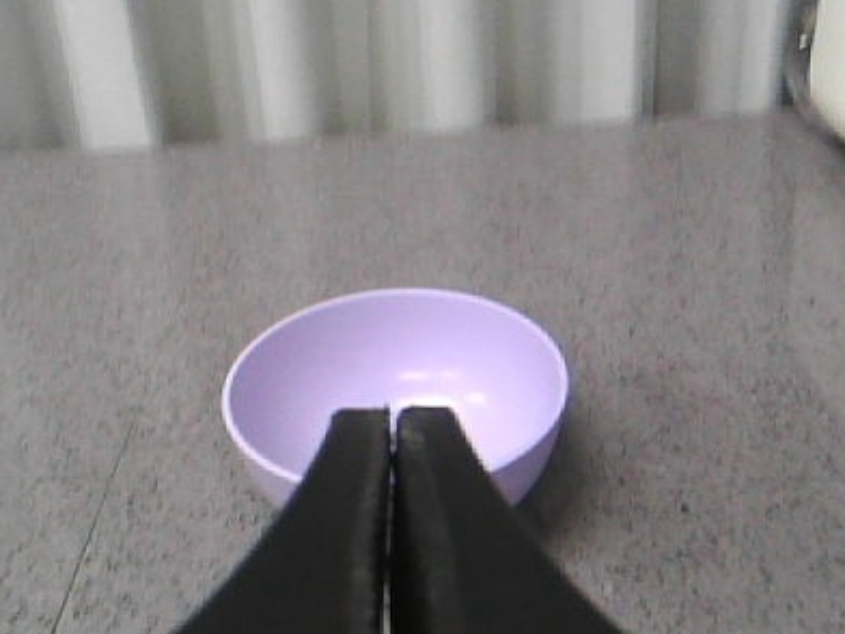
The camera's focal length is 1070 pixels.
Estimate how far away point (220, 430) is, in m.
0.485
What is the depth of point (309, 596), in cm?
7.9
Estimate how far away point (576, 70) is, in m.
0.801
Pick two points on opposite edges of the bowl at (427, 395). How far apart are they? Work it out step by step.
Actual size ≈ 13.1 cm
Opposite edges: (222, 397), (565, 394)
Size in the image = √((565 − 222)² + (397 − 394)²) = 343 px
